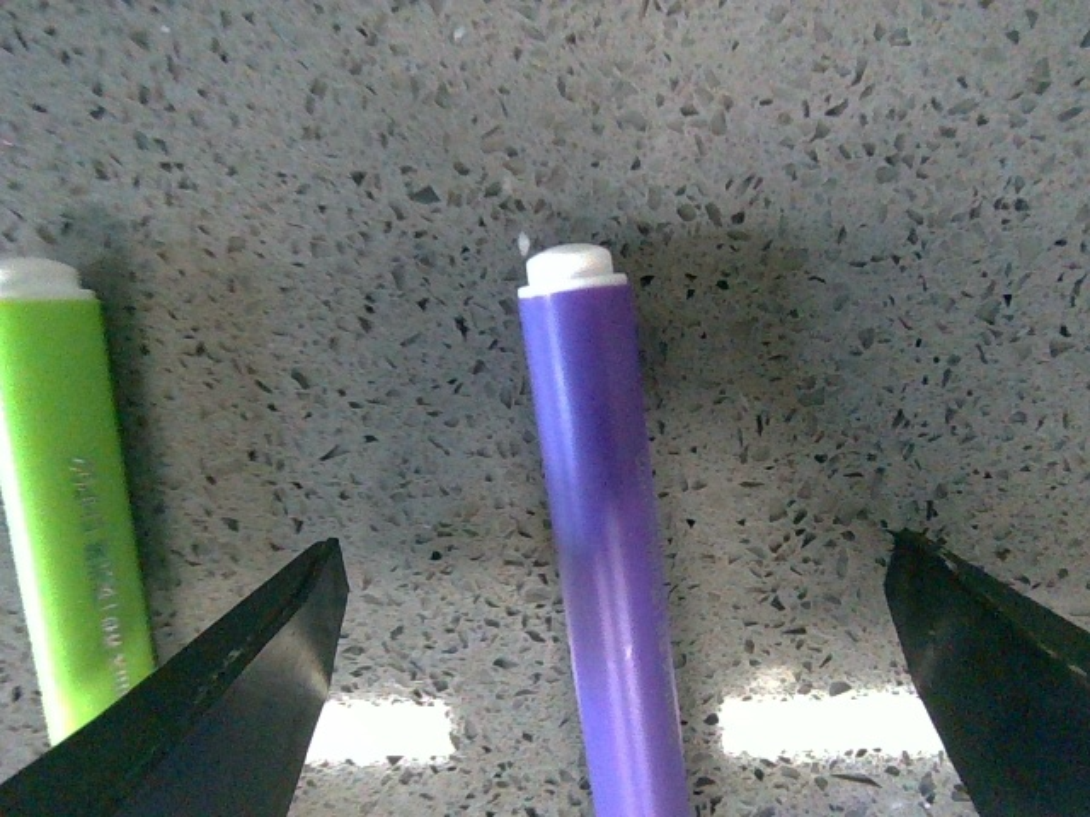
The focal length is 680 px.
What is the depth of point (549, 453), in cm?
9.9
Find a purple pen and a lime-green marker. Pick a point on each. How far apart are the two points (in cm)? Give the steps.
Purple pen: at (605, 545), depth: about 9.6 cm
Lime-green marker: at (74, 494), depth: about 10.1 cm
Offset in the image plane: about 8.0 cm
Depth offset = 10.1 - 9.6 = 0.5 cm
Total distance = sqrt(offset in the image plane^2 + depth offset^2) = sqrt(8.0^2 + 0.5^2) = 8.0 cm
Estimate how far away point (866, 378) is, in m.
0.10
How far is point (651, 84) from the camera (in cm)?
9.8
